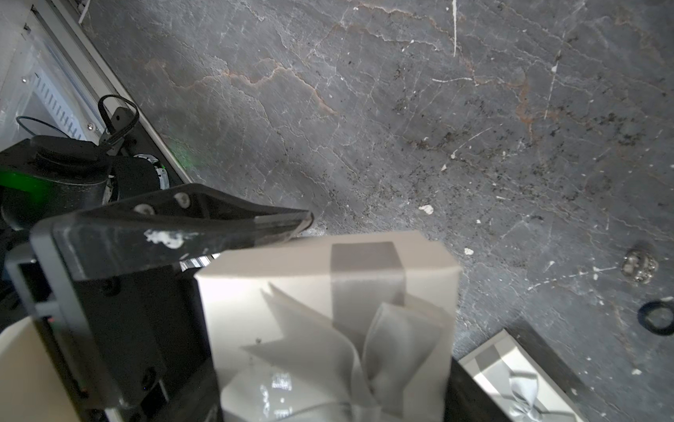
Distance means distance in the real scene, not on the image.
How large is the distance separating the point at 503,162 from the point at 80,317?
0.280 metres

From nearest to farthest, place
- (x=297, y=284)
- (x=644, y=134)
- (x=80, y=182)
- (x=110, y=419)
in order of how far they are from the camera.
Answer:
(x=297, y=284) < (x=110, y=419) < (x=644, y=134) < (x=80, y=182)

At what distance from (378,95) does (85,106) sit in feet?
1.331

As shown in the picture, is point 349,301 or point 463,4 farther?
point 463,4

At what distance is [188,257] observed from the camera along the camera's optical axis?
93mm

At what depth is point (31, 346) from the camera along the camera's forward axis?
88 mm

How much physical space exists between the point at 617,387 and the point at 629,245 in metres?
0.114

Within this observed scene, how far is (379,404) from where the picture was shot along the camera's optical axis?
7.9cm

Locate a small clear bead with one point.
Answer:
[640, 267]

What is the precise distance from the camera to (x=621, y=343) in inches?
8.60

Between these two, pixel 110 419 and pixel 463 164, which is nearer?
pixel 110 419

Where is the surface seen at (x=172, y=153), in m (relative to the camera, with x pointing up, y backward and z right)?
(0.067, -0.335, -0.207)

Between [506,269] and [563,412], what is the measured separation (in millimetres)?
107

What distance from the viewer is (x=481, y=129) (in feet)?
0.756

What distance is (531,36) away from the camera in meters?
0.213

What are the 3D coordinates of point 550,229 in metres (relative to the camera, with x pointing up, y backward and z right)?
(-0.014, -0.224, 0.181)

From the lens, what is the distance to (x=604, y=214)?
8.34 inches

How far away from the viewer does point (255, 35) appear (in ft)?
0.929
